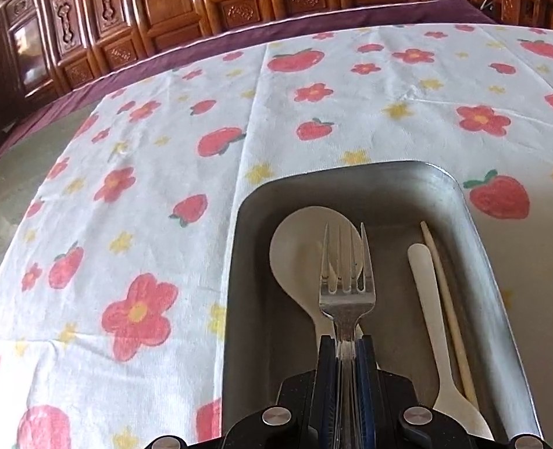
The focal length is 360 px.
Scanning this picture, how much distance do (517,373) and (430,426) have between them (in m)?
0.069

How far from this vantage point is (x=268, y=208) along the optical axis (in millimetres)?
211

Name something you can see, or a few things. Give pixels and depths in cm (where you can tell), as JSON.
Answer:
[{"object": "metal fork", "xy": [344, 281]}, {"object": "half-filled steel tin", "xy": [492, 281], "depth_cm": 13.0}]

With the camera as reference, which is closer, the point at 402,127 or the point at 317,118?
the point at 402,127

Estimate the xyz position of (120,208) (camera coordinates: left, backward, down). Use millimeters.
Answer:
(158, -334, -18)

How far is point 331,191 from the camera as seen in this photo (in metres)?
0.212

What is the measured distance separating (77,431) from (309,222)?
0.215 m

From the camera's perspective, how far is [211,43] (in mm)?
1019

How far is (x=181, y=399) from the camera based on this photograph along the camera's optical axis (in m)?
0.190

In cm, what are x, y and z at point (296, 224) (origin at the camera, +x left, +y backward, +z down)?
(-1.1, -19.1, 0.0)

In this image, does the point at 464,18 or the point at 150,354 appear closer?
the point at 150,354

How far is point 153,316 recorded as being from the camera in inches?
9.32

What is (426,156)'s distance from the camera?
0.271 metres

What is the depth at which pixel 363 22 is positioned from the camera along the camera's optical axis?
0.846 metres

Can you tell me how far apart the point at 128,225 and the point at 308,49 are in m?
0.359

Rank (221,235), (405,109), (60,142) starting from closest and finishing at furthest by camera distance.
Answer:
(221,235) → (405,109) → (60,142)

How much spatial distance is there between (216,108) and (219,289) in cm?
26.4

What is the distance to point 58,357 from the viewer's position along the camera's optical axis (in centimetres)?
23.7
